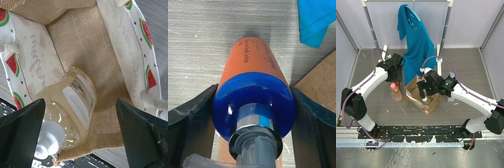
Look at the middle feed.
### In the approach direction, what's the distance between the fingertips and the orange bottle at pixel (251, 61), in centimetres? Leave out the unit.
1.1

